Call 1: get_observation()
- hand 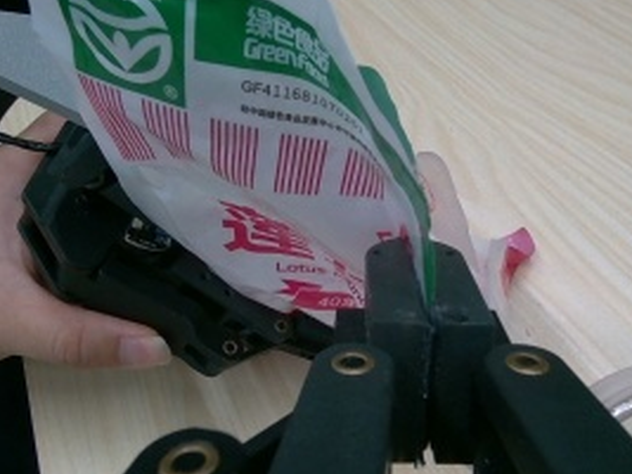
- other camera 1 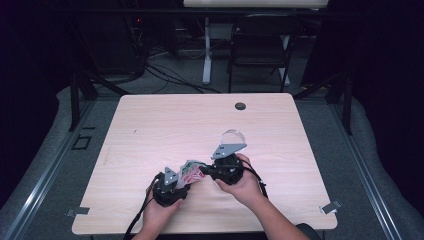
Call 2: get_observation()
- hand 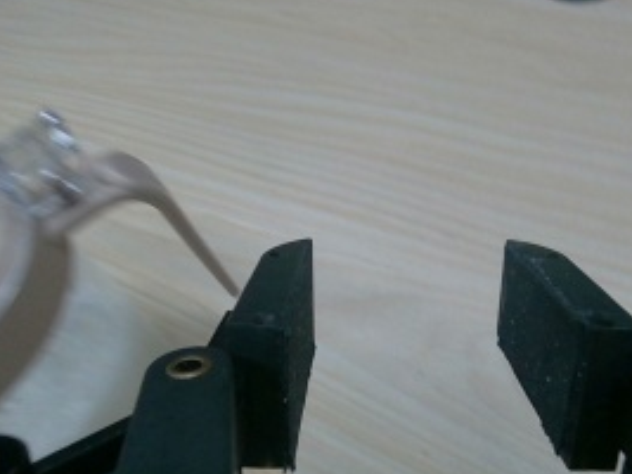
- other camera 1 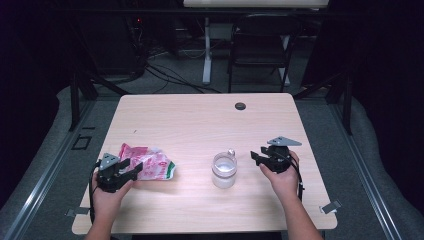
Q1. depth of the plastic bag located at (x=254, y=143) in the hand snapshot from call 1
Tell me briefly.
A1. 9.3 cm.

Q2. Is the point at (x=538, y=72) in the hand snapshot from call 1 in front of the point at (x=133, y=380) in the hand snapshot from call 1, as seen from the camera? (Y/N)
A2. N

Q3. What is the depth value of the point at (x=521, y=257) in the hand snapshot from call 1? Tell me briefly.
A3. Roughly 24.1 cm.

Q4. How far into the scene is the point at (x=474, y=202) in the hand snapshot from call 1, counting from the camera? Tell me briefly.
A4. Close to 26.9 cm.

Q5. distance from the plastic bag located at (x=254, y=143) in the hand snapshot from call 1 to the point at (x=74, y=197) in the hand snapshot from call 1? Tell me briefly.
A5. Best guess: 9.9 cm.

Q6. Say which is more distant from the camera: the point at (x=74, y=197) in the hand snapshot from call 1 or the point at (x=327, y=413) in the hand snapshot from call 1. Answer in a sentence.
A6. It would be the point at (x=74, y=197) in the hand snapshot from call 1.

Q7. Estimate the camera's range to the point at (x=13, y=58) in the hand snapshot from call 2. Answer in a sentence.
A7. Its depth is about 36.5 cm.

